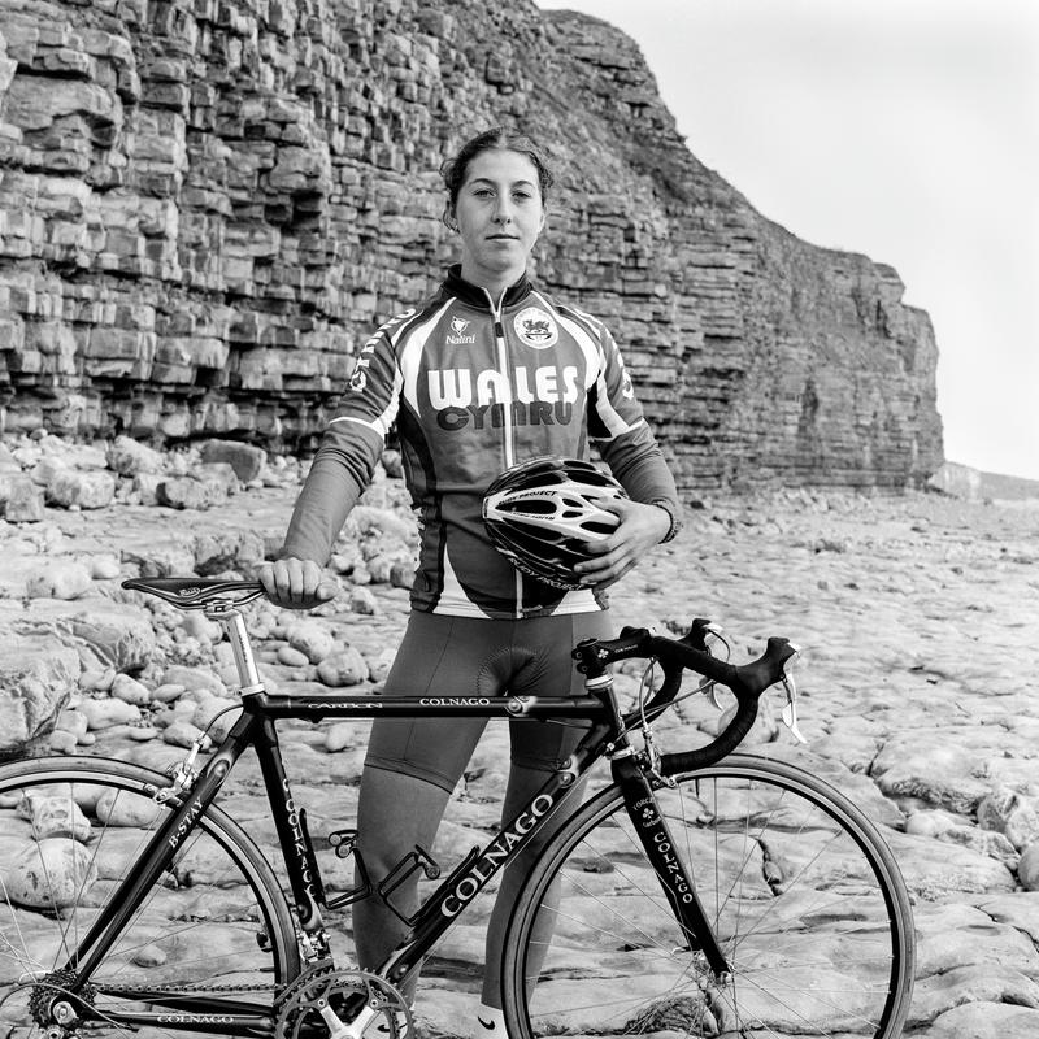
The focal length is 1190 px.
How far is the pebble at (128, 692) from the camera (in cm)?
665.6
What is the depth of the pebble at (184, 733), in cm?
597.3
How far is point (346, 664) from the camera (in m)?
7.76
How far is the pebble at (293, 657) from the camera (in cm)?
803.9
